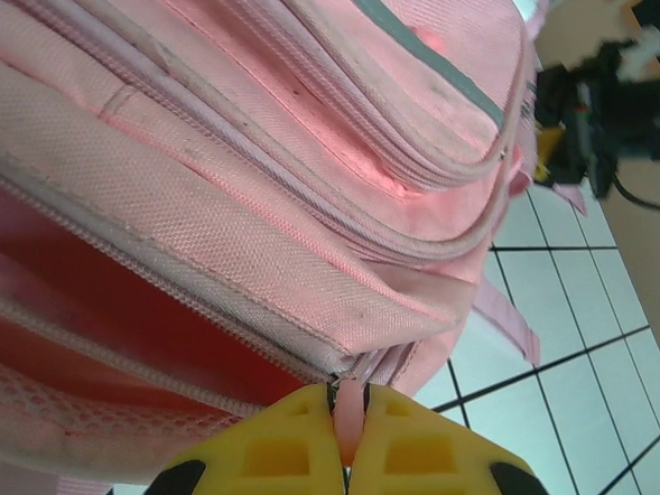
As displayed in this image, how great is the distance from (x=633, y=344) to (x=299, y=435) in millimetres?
526

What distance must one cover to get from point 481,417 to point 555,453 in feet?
0.277

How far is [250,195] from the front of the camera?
0.104 meters

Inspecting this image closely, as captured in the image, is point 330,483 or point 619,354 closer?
point 330,483

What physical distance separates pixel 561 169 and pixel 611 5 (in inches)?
18.19

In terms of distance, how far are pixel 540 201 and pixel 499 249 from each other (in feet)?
0.413

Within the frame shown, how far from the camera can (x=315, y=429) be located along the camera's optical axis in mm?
73

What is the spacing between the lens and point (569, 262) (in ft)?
1.457

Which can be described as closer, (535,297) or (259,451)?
(259,451)

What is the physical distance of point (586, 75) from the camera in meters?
0.317

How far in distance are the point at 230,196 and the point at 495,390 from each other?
262 millimetres

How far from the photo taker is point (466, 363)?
28.8 cm

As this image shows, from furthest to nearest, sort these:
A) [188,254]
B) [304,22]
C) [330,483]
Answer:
[304,22] > [188,254] > [330,483]

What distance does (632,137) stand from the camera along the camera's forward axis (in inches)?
12.02

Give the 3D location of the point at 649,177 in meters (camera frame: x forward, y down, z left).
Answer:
(0.589, -0.095, -0.431)

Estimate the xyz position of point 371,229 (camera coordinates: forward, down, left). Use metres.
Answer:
(0.131, -0.005, -0.012)

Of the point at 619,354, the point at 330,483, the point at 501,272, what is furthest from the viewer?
the point at 619,354

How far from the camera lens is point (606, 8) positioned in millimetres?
635

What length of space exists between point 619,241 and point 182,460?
2.096 feet

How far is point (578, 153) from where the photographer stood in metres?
0.329

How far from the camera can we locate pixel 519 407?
0.306 meters

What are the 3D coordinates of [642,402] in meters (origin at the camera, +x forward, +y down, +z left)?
(0.435, 0.156, -0.314)

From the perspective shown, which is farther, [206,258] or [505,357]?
[505,357]
